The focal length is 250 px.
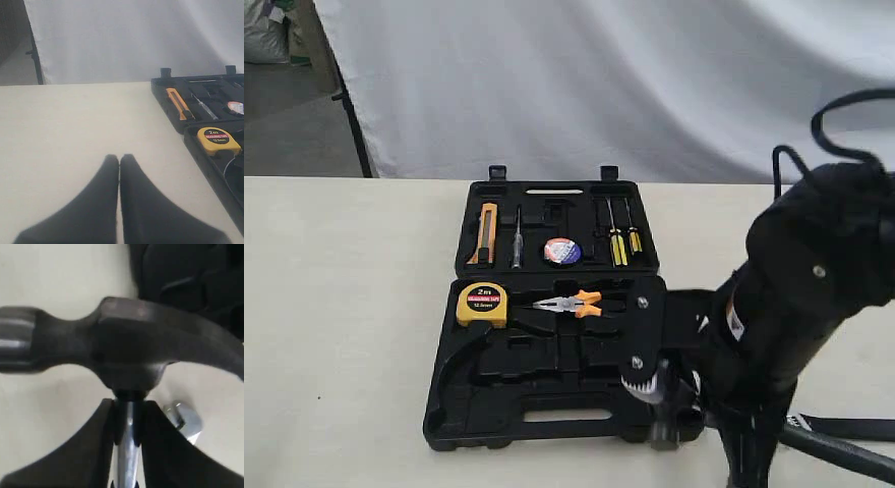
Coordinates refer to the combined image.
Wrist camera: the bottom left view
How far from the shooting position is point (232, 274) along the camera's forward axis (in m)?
0.18

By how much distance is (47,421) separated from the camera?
0.720ft

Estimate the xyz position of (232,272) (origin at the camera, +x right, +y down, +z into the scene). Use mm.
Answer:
(79, -66, 177)

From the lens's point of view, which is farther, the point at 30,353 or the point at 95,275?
the point at 95,275

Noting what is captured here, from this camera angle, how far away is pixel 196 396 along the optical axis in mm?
236

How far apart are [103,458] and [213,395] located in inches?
7.35

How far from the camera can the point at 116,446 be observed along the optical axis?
11.7 cm

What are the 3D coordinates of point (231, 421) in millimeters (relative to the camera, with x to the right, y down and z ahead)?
(109, 56, 255)

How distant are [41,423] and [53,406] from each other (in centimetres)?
1.9

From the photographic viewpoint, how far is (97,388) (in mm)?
216

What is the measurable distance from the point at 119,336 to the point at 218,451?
23.7 centimetres

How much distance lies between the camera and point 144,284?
0.17m

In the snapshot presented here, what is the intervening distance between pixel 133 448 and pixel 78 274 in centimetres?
12.2

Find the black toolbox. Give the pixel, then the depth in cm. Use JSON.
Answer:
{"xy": [205, 284], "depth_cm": 17.7}

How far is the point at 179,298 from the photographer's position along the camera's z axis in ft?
0.59

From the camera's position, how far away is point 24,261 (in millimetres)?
165

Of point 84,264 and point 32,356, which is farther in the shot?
point 84,264

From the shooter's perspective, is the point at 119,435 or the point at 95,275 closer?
the point at 119,435
